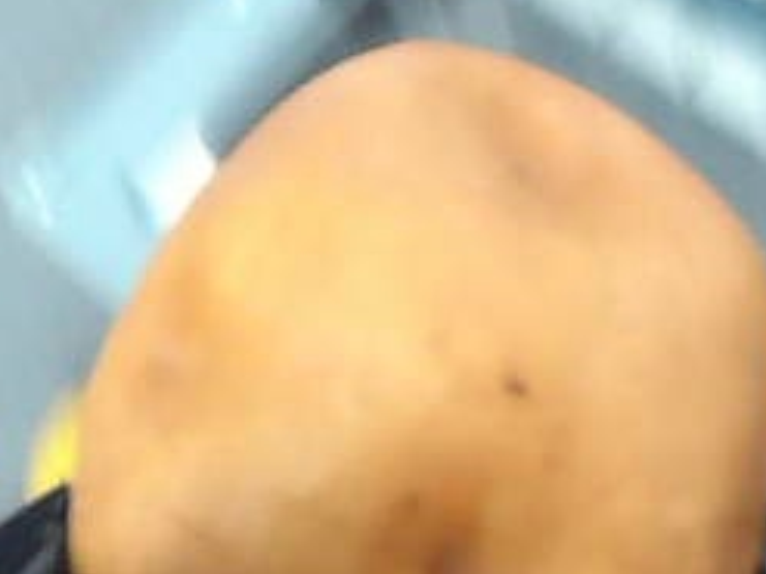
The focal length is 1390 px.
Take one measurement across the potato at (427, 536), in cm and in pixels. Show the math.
Actual span ≈ 5.1 cm
Edge pixels: (75, 497), (753, 573)
Apparent span = √((753 − 75)² + (573 − 497)²) = 682 px
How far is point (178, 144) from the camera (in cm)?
41.0
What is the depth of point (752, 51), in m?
0.355
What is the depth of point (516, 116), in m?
0.110
